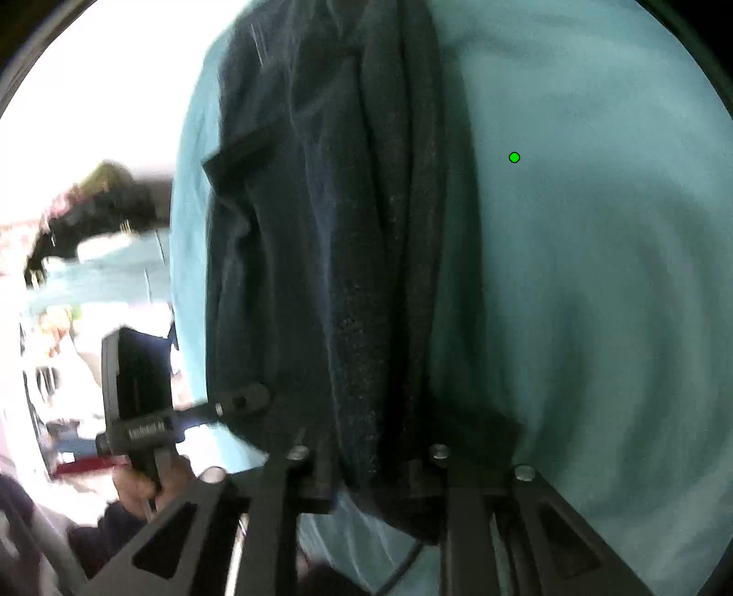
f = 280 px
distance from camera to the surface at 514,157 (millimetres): 79
